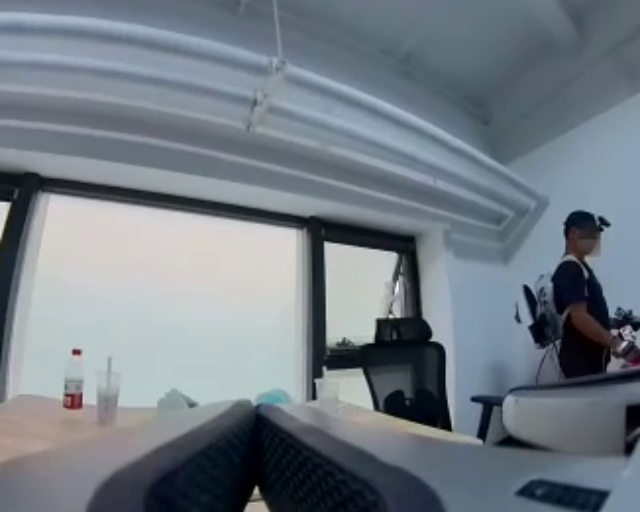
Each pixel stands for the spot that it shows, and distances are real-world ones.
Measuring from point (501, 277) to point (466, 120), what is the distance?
59.96 inches

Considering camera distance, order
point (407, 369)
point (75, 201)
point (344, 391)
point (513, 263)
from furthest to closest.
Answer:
point (513, 263), point (344, 391), point (407, 369), point (75, 201)

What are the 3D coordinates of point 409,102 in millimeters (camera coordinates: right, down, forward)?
(745, -1196, 2221)

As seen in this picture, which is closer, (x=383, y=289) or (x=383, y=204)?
(x=383, y=204)

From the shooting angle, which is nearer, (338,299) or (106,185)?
(106,185)

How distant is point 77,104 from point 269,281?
137.6 cm

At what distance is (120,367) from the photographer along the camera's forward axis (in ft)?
3.764

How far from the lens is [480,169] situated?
1797mm

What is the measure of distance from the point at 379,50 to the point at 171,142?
1981 mm

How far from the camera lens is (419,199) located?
2.108 m

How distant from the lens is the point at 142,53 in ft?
2.647

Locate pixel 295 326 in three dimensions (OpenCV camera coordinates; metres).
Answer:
(-0.138, 0.422, 1.737)

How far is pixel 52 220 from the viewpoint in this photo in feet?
3.582

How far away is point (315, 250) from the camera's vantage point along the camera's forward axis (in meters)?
1.831

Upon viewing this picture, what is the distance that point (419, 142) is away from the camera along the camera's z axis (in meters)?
1.641

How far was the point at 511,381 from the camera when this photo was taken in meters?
2.350

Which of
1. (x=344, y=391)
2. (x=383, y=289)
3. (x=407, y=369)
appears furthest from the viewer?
(x=383, y=289)

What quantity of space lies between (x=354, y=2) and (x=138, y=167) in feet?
6.301

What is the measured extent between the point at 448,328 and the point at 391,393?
0.727m

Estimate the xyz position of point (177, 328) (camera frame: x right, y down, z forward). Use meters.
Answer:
(-0.707, 0.378, 1.352)

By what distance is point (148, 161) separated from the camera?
1135 mm

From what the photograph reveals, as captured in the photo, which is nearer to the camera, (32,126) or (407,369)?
(32,126)

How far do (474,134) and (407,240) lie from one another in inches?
56.04
